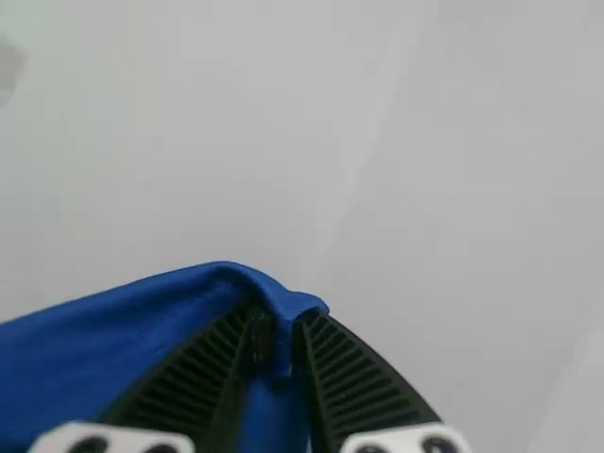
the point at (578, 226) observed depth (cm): 59.3
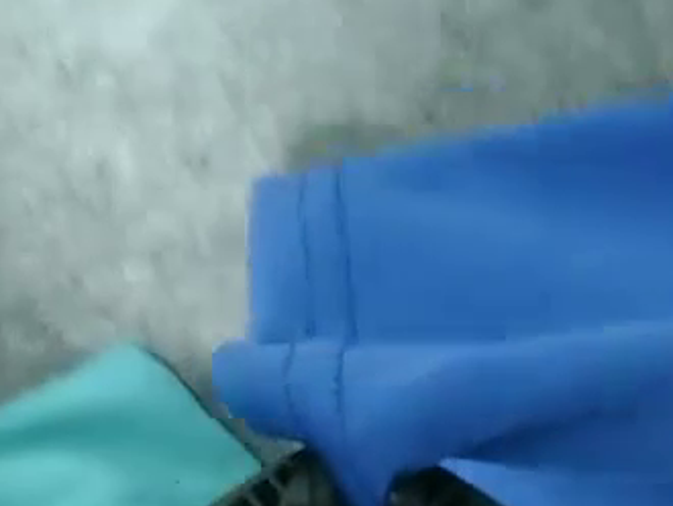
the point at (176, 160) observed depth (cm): 21.5
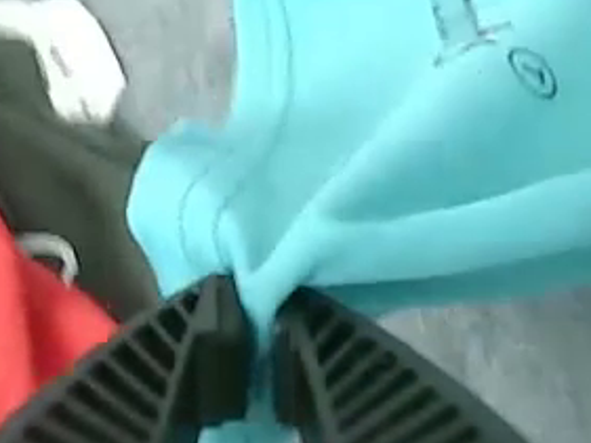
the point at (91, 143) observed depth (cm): 32.9
